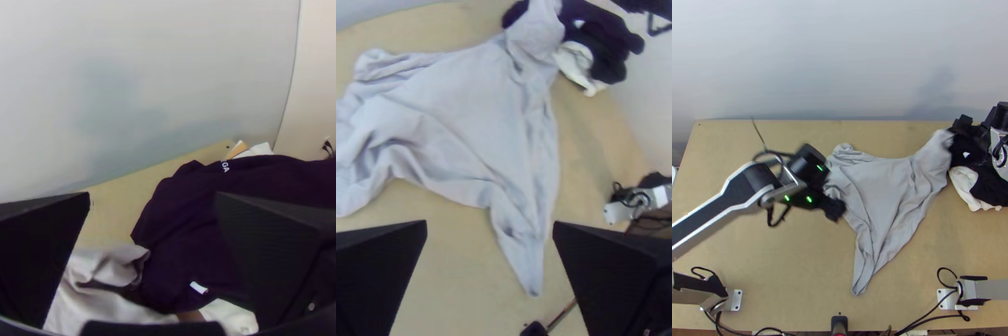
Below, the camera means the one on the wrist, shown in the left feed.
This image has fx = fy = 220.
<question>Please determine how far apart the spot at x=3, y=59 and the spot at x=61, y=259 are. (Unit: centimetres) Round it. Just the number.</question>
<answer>33</answer>
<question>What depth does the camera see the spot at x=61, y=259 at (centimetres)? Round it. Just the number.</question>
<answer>8</answer>
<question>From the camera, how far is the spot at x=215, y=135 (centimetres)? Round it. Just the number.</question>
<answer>55</answer>
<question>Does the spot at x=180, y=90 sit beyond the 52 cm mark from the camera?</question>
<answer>no</answer>
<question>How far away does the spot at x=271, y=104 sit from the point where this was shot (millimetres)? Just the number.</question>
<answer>561</answer>
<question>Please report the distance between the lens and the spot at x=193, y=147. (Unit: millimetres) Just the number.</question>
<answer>544</answer>
